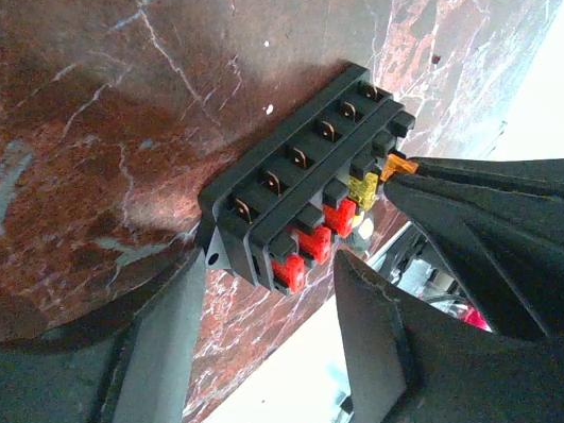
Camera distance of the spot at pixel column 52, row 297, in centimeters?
11.1 cm
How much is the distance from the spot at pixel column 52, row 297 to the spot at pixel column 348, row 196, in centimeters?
10.5 cm
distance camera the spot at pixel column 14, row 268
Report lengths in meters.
0.097 m
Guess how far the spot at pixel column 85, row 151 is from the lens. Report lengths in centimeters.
9.6 cm
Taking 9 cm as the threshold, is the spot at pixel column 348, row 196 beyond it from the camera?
yes
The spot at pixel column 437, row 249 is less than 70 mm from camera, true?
no
